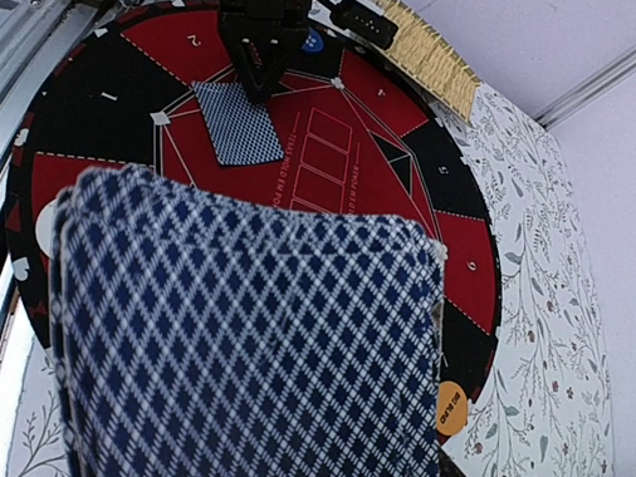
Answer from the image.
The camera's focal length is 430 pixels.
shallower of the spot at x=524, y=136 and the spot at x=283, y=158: The spot at x=283, y=158
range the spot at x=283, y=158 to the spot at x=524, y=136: 49.8 cm
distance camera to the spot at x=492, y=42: 65.4 cm
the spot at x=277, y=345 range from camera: 6.1 cm
